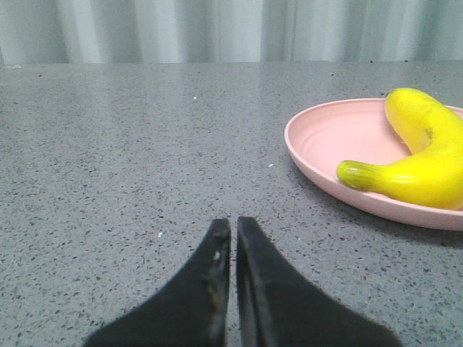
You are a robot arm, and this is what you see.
distance gripper fingertips→the banana located at x=419, y=155 in centimetres? Answer: 16.5
How far in front of the end effector tip, along its axis, is the pink plate located at x=326, y=141 in centimetres? Answer: 21.4
How far must the arm move sideways so the gripper is aligned with the pink plate located at x=326, y=141 in centimetres? Positive means left. Answer: -9.0
